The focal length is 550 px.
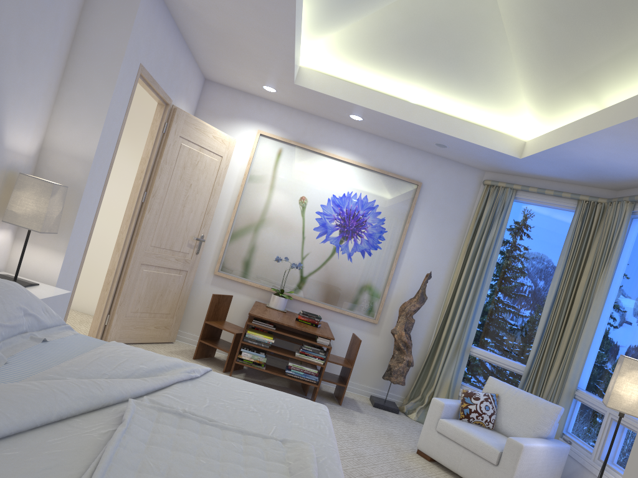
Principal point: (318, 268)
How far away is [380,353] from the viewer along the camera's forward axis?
18.1 ft

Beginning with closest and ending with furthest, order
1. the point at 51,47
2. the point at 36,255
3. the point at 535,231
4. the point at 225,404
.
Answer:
the point at 225,404 < the point at 51,47 < the point at 36,255 < the point at 535,231

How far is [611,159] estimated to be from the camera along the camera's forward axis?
12.9ft

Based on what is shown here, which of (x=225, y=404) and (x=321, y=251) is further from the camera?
(x=321, y=251)

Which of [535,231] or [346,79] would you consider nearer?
[346,79]

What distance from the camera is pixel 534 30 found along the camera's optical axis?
3.69 meters

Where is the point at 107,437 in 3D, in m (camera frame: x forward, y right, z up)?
(1.66, -0.64, -0.51)

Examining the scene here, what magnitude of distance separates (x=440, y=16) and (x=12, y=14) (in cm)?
279

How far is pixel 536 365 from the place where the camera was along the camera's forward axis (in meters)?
4.81

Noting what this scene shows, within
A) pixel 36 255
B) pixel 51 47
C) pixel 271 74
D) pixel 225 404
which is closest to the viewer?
pixel 225 404

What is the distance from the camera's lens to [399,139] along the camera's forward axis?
5.28 meters

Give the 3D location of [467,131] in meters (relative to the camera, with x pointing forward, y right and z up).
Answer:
(4.61, 1.24, 1.15)

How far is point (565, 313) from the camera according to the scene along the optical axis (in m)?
4.76

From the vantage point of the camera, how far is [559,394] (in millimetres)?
4546

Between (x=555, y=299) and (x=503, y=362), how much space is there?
73cm

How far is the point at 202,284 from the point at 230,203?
0.84 m

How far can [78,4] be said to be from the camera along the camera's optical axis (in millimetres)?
3119

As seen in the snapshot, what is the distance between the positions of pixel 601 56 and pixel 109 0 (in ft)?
9.66

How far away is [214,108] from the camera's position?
5306mm

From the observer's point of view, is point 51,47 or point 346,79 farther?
point 346,79

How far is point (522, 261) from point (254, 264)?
255 cm

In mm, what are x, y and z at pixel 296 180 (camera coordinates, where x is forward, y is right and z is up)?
(5373, -221, 856)

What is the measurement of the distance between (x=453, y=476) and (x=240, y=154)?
11.2 ft
